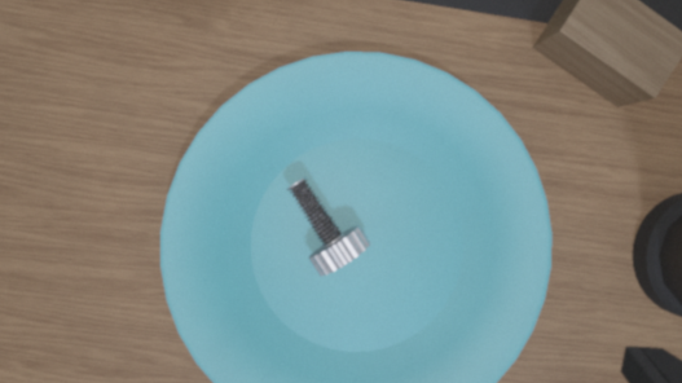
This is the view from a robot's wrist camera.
How much is the distance from the plate at pixel [418, 269] to the bolt at pixel [328, 233]?
a. 4.4cm b. 7.2cm
b
Along the viewing direction, how far away is the spot at pixel [443, 232]?
a. 17.3cm b. 37.7cm
b
Based on this photo, what's the distance between the spot at pixel [149, 152] and the block at pixel [612, 42]?
a. 30.3cm b. 21.3cm
a
what is distance of the spot at pixel [176, 35] to the camera
a. 36.9cm b. 71.0cm c. 136.7cm
a
is the plate at pixel [418, 269] further away than 49cm from cam
a. Yes b. No
b
What is the distance between the camera and the bolt at pixel [328, 233]?
a. 34.8cm b. 52.4cm c. 23.1cm
a
how far the spot at pixel [78, 281] from the spot at pixel [558, 51]
a. 34.9cm b. 168.8cm c. 15.9cm d. 76.8cm
a
